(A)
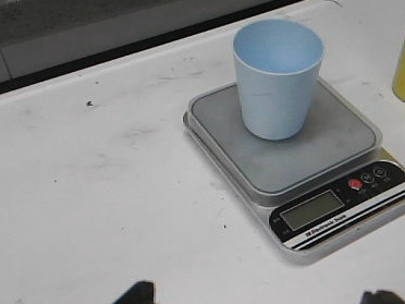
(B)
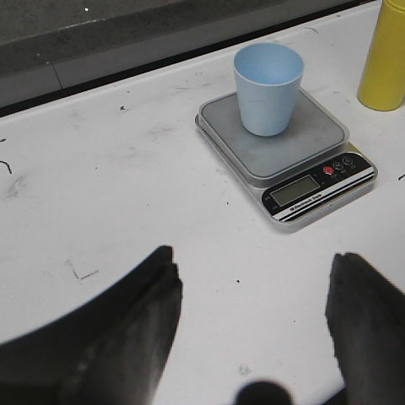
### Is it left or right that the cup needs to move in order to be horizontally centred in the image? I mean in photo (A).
Left

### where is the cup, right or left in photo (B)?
Right

